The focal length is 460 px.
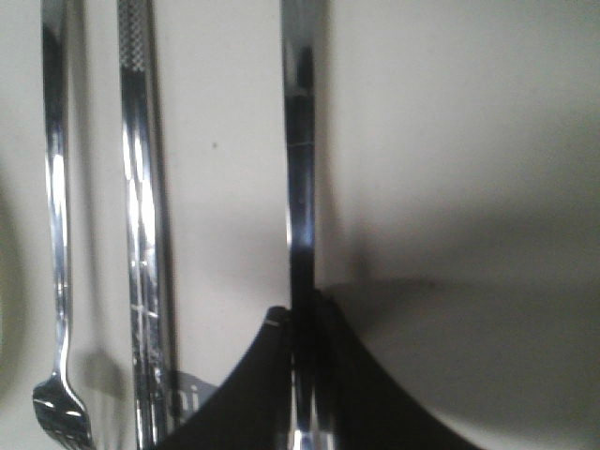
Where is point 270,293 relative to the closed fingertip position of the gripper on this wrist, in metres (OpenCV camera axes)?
(-0.011, -0.009, 0.014)

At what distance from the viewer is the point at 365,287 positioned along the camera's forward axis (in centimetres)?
12.0

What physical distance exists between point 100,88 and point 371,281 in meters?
0.093

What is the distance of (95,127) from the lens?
5.40 inches

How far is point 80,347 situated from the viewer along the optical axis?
0.530 feet

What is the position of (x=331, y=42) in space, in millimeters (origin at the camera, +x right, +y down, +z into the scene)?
(8, -40, 108)

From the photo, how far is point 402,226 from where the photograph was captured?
112mm

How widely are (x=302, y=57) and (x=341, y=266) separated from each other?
53 mm

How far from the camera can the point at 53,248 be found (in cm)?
15.3

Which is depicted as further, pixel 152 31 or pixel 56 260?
pixel 56 260

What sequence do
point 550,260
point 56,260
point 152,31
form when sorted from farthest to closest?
point 56,260
point 152,31
point 550,260

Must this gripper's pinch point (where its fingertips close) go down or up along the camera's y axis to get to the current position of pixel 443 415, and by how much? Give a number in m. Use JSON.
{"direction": "down", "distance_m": 0.020}

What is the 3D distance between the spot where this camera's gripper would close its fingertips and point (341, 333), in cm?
2.3

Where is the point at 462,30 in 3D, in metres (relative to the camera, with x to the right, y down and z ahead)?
(0.035, -0.038, 0.097)

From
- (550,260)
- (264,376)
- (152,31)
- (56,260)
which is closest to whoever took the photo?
(264,376)

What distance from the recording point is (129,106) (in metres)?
0.129

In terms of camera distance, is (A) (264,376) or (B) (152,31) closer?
(A) (264,376)

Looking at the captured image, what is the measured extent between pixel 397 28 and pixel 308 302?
0.069m

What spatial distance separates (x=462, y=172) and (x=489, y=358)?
4.6cm

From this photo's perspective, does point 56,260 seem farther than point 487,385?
Yes

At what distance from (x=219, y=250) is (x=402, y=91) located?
2.61 inches

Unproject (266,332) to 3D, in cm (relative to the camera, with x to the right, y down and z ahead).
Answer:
(-0.6, 2.5, 9.7)

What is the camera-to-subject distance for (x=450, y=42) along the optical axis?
99mm

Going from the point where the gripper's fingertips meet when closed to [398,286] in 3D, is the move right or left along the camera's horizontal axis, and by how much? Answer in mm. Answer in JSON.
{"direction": "right", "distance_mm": 23}

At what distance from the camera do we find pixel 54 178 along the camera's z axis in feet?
0.478

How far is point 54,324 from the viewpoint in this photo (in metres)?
0.163

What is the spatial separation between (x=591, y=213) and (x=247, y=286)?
8.6 centimetres
